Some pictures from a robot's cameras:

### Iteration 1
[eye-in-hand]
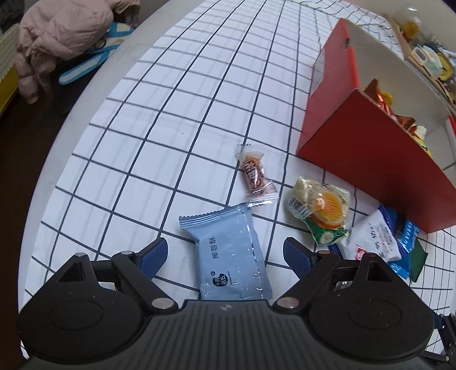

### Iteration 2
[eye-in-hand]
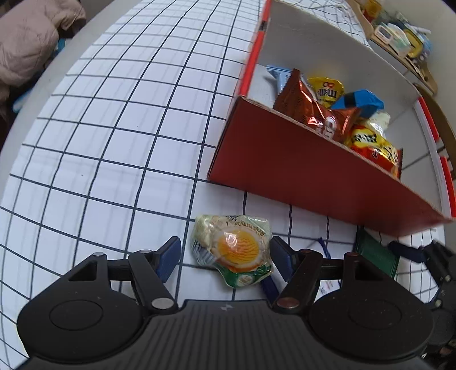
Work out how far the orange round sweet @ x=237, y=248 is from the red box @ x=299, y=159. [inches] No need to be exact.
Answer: Around 3 in
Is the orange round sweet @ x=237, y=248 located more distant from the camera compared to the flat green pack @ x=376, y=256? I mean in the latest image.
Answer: No
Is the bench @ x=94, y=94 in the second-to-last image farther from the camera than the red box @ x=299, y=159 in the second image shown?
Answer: Yes
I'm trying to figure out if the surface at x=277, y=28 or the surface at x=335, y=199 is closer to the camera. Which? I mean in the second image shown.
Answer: The surface at x=335, y=199
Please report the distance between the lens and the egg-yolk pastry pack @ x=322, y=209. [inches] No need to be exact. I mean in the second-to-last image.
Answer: Around 7 in
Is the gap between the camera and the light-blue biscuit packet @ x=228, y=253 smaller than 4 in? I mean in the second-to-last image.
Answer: No
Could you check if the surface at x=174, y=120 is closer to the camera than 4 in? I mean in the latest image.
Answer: No
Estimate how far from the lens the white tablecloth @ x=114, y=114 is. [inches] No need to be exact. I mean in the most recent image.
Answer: Around 8 in
